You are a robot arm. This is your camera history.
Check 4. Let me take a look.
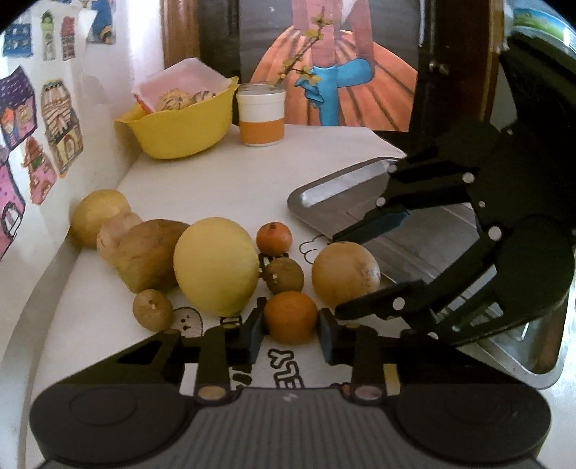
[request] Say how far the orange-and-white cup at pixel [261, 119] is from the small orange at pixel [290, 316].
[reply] 35.5 centimeters.
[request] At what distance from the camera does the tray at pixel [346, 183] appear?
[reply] 30.6 centimeters.
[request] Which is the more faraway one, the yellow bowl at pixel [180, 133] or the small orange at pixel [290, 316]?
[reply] The yellow bowl.
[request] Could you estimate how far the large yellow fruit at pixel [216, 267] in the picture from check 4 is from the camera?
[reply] 14.8 centimeters.
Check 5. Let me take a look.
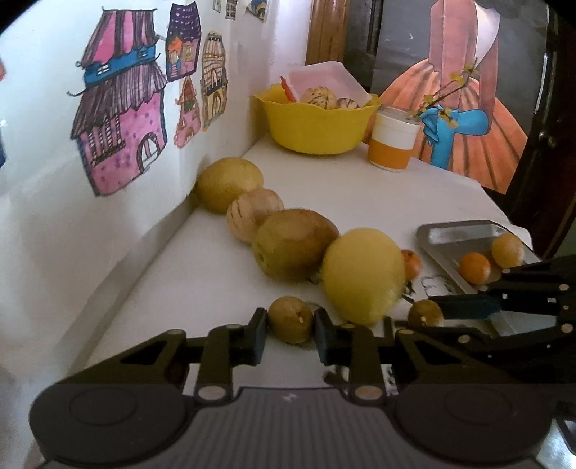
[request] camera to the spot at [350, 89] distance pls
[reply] 40.1 centimeters.
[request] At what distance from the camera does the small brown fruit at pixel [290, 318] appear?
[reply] 14.5 centimeters.
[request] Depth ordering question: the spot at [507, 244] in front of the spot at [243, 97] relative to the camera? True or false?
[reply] True.
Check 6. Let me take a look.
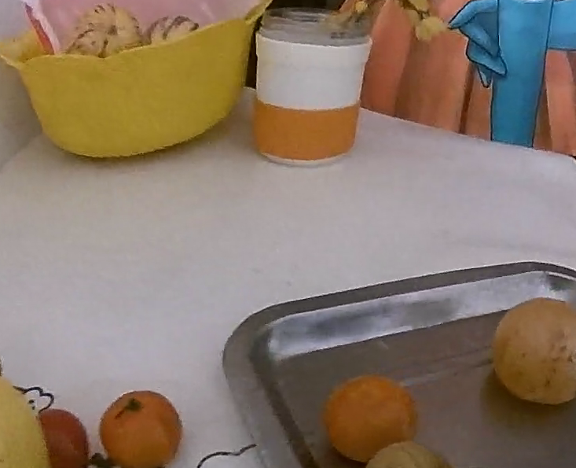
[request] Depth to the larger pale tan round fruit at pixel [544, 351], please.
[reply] 20.6 centimeters.
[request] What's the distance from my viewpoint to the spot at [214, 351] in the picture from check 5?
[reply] 8.4 centimeters.
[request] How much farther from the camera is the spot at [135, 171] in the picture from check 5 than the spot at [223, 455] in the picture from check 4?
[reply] 11.0 centimeters.
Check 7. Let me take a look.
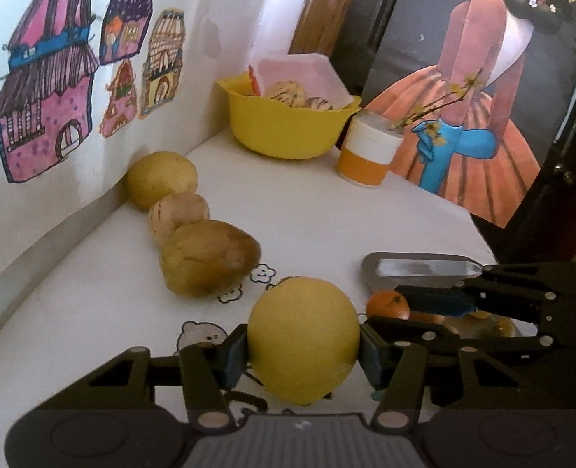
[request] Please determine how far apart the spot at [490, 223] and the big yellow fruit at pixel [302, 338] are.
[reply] 94.2 centimeters.
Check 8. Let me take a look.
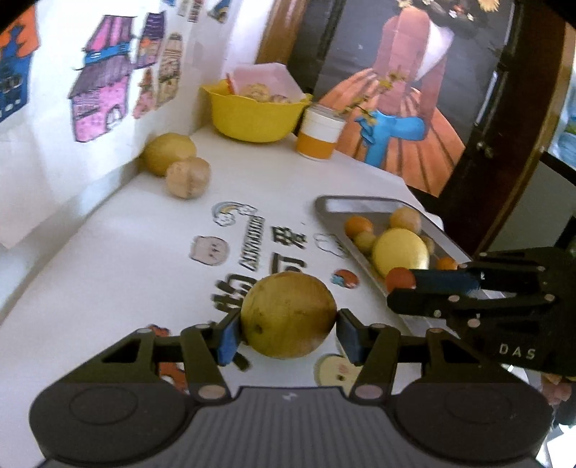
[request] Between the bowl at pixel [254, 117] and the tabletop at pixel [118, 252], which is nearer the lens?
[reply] The tabletop.
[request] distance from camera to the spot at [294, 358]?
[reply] 13.4 centimeters.
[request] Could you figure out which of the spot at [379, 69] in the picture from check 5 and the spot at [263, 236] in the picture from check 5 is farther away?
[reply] The spot at [379, 69] in the picture from check 5.
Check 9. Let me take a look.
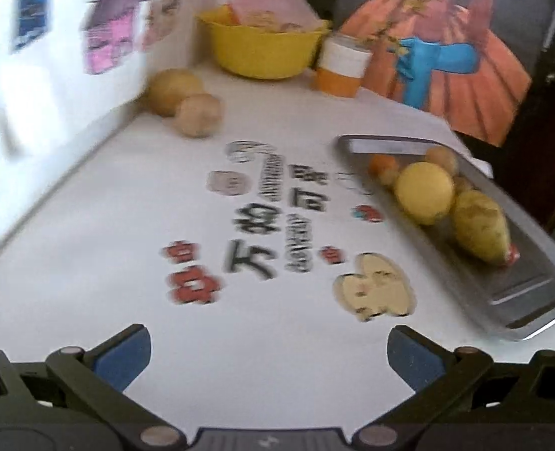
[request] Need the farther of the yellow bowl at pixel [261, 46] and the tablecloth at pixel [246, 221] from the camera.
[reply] The yellow bowl.
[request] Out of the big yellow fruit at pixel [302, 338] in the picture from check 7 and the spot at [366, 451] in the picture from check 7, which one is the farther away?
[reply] The big yellow fruit at pixel [302, 338] in the picture from check 7.
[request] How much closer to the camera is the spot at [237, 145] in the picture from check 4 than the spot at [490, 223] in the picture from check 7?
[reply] 38.4 centimeters.
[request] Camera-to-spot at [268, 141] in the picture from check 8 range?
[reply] 48.1 centimeters.
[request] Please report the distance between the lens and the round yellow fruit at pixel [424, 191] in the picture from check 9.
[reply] 31.0 centimeters.
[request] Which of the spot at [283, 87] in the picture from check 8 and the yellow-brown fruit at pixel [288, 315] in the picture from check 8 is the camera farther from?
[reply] The spot at [283, 87] in the picture from check 8.
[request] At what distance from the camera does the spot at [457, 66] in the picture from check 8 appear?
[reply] 61.3 centimeters.
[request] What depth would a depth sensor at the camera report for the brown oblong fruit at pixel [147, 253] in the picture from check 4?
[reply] 15.9 centimeters.
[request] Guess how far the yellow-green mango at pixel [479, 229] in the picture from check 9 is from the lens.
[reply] 28.7 centimeters.
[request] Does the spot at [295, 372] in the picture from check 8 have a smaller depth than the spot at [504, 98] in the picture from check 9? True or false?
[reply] True.
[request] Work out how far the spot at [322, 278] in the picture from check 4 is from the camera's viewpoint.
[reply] 16.9 centimeters.
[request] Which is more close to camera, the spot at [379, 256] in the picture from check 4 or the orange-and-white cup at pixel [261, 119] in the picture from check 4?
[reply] The spot at [379, 256] in the picture from check 4.
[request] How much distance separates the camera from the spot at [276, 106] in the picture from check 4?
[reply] 39.1 centimeters.
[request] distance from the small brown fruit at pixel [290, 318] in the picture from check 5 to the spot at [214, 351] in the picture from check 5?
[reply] 6.6 centimeters.
